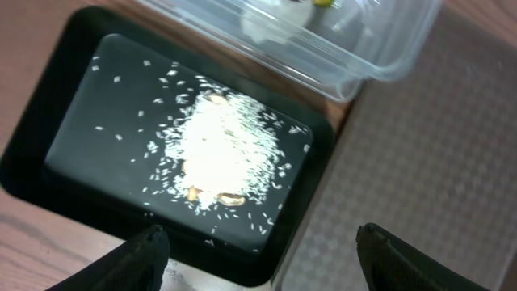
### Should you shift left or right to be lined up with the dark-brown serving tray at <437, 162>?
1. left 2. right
2

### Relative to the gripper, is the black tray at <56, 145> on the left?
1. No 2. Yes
2

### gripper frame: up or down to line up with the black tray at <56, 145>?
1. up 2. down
2

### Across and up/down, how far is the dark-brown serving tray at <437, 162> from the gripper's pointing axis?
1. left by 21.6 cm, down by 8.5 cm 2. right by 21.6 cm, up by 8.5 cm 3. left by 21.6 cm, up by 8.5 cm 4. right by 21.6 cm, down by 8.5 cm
4

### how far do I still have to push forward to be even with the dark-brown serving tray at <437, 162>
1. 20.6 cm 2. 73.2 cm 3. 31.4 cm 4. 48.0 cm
1

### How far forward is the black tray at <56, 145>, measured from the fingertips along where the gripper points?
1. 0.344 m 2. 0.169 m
2

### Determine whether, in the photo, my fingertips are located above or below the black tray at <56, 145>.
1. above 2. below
2

